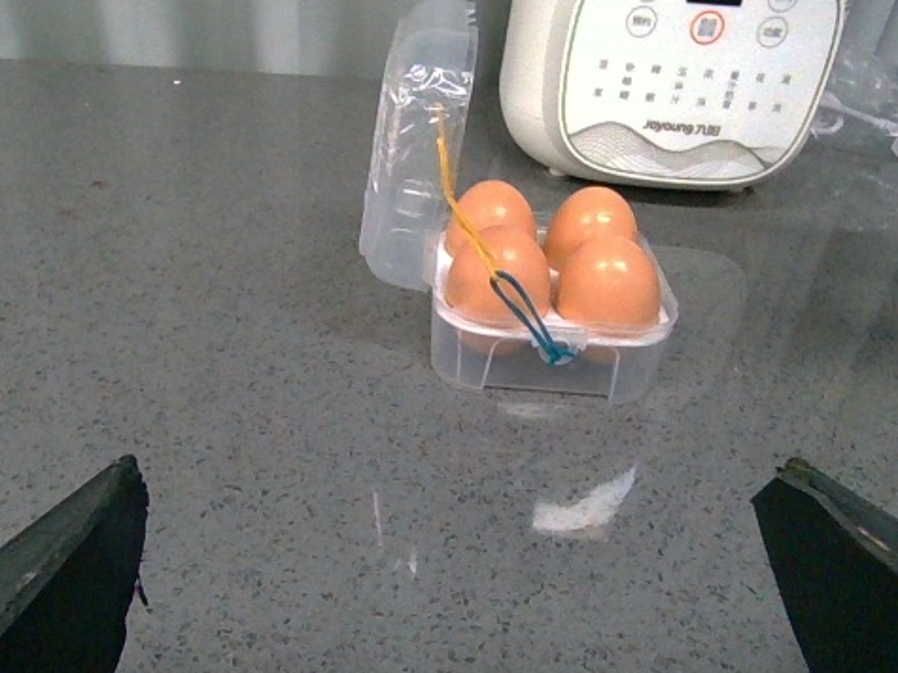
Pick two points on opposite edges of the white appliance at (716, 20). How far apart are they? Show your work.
Physical span ≈ 19.1 cm
Edge pixels: (512, 4), (840, 30)
Span in pixels = √((840 - 512)² + (30 - 4)²) = 329 px
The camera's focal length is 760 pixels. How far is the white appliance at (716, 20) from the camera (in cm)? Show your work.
Distance from the camera = focal length · physical span / span in pixels = 760 · 19.1 / 329 = 44.1 cm
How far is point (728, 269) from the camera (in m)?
0.43
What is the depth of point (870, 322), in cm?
38.6
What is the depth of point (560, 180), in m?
0.52
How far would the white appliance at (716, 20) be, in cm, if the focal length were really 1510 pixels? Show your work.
Distance from the camera = focal length · physical span / span in pixels = 1510 · 19.1 / 329 = 87.7 cm
